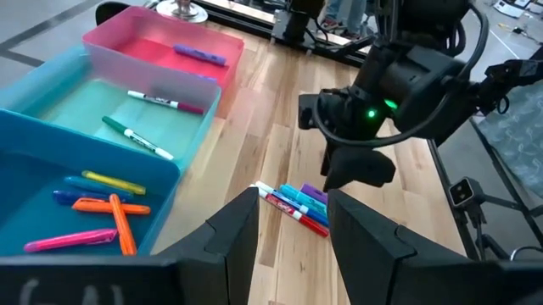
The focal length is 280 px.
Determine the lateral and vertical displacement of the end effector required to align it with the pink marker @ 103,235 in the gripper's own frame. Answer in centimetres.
20.9 to the left, 14.2 down
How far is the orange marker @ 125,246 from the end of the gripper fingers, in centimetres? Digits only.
29.0
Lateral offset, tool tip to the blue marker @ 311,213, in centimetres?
4.7 to the right
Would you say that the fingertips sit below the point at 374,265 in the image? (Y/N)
N
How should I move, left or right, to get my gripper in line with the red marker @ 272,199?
left
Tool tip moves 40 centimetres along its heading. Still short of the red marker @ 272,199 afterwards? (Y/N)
N
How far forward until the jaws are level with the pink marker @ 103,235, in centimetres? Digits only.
16.9
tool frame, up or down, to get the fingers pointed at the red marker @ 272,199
down
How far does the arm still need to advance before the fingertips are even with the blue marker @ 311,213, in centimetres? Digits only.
26.3
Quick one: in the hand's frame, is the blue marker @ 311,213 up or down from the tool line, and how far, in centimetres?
16.9 down
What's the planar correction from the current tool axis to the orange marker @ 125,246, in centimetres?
18.3 to the left, 15.4 down
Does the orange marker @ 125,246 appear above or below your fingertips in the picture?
below
